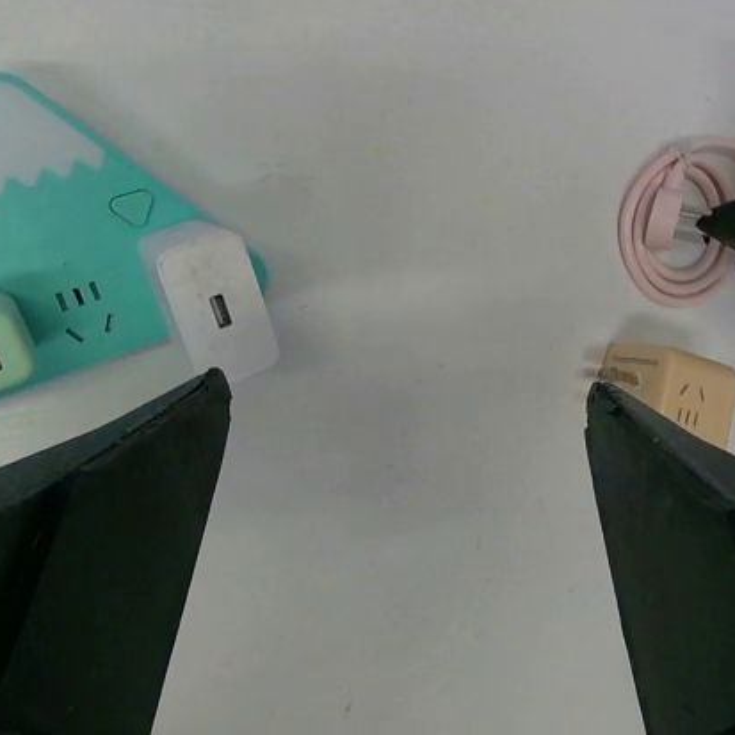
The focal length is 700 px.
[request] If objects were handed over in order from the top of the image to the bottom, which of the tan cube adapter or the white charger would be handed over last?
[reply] the tan cube adapter
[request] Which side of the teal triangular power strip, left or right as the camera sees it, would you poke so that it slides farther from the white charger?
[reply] right
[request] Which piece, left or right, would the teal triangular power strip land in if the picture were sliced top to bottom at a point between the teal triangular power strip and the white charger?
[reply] left
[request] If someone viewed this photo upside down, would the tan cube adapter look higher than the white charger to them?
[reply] yes
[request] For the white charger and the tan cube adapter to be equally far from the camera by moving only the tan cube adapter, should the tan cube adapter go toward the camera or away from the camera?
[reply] toward the camera
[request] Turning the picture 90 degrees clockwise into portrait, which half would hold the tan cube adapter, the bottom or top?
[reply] bottom
